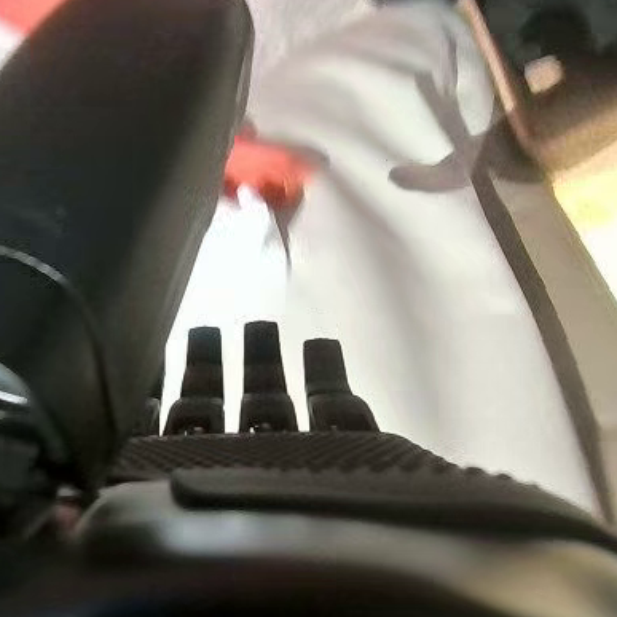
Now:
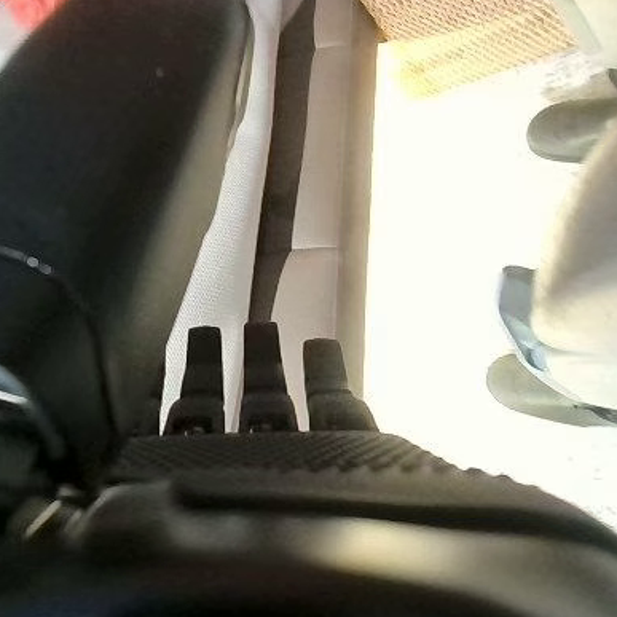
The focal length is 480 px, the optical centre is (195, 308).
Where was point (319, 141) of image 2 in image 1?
[566, 292]
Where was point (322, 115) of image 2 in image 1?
[554, 265]
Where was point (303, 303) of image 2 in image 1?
out of view
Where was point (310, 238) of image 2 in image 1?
out of view
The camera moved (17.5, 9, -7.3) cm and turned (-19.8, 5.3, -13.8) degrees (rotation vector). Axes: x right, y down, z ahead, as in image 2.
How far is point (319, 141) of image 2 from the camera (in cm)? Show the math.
Match in image 1: (566, 292)
Lens distortion: small
With the camera's turn undone = (566, 292) rotated by (19.8, -5.3, 13.8) degrees = (525, 211)
Shift in x = 525 - 319 = 206 px
Pixels from centre = 525 - 195 = 330 px
Depth = (focal length × move right - pixels from centre × move ahead) / shift = (480 × 17.5 - 330 × (-7.3)) / 206 = (8400 - (-2409)) / 206 = 10809 / 206 = 52.5 cm
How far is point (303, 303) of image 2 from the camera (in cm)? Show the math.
Match in image 1: out of view, so can't triangulate
Depth ≈ 51.0 cm
